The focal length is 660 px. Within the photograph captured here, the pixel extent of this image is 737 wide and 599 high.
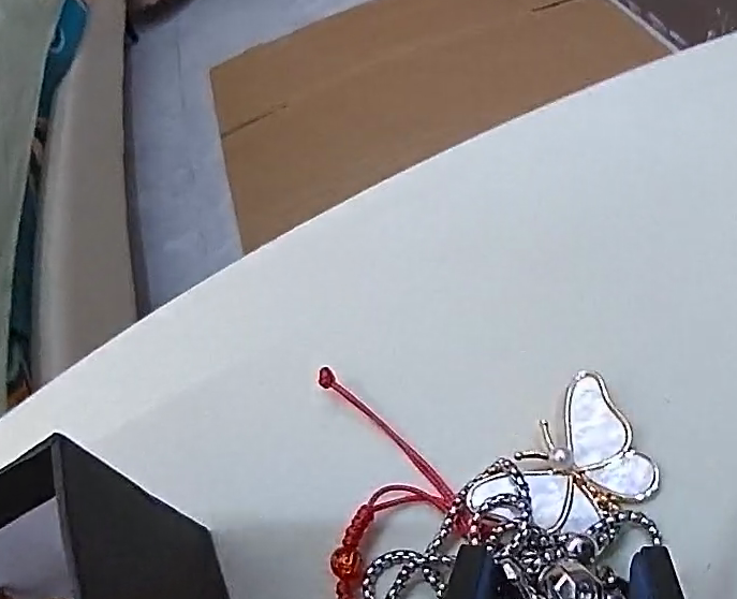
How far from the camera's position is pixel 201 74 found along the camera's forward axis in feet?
3.901

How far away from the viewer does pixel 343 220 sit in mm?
200

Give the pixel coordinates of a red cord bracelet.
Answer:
[380, 508]

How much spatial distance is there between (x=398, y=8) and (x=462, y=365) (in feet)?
3.651

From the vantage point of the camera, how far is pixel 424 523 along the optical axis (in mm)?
140

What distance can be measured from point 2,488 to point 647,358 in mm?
145

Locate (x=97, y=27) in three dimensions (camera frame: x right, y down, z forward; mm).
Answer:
(-479, -455, 982)

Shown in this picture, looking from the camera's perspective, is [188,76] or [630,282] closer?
[630,282]

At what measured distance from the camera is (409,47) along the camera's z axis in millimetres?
1036

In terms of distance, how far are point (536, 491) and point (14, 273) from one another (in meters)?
0.512

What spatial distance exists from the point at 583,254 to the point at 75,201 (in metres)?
0.612

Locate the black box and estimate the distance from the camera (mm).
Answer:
(144, 563), 116 mm

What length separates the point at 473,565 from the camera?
0.336 ft

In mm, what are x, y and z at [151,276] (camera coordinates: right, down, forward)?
(-306, -39, 895)

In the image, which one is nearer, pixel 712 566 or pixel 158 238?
pixel 712 566

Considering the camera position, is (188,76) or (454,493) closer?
(454,493)

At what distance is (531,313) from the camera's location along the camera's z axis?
16.2 cm

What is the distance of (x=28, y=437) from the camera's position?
0.633ft

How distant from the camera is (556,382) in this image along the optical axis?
0.489 ft
